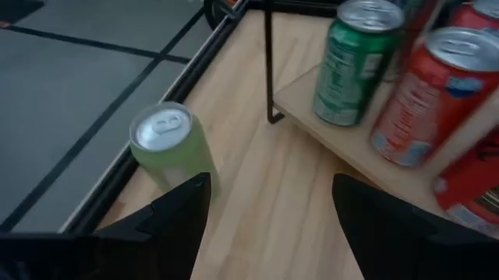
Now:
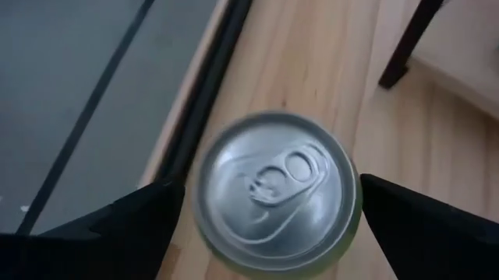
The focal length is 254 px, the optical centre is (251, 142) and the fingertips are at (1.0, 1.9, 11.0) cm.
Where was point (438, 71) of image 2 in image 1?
[288, 112]
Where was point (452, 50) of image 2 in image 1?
[292, 102]
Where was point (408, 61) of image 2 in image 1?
[276, 106]
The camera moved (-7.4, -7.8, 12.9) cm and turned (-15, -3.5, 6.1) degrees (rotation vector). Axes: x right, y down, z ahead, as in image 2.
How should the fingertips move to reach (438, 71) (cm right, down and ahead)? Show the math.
In image 1: (288, 112)
Lens distortion: small
Corrected for the turn = (288, 112) rotated by (15, 3.5, -6.1) degrees = (300, 35)
Parallax in x = 300 - 438 = -138 px
Pixels from centre = 300 - 251 = 49 px
Depth = (focal length · move right - pixels from centre · move ahead) / parallax = (254 · (-7.4) - 49 · 12.9) / (-138) = (-1879.6 - 632.1) / (-138) = -2511.7 / (-138) = 18.2 cm
Right of the camera ≈ 13.6 cm
Down from the camera ≈ -5.1 cm
Offset = (right, down, depth) - fingertips = (13.6, -5.1, 18.2) - (1.0, 1.9, 11.0) = (12.6, -7.0, 7.2) cm
Is that point where the fingertips would close? no
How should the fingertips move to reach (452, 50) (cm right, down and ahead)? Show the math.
In image 1: (292, 102)
Lens distortion: small
Corrected for the turn = (292, 102) rotated by (15, 3.5, -6.1) degrees = (304, 23)
Parallax in x = 304 - 452 = -148 px
Pixels from centre = 304 - 251 = 53 px
Depth = (focal length · move right - pixels from centre · move ahead) / parallax = (254 · (-7.4) - 53 · 12.9) / (-148) = (-1879.6 - 683.7) / (-148) = -2563.3 / (-148) = 17.3 cm
Right of the camera ≈ 13.9 cm
Down from the camera ≈ -6.3 cm
Offset = (right, down, depth) - fingertips = (13.9, -6.3, 17.3) - (1.0, 1.9, 11.0) = (12.9, -8.2, 6.3) cm
Is that point where the fingertips would close? no
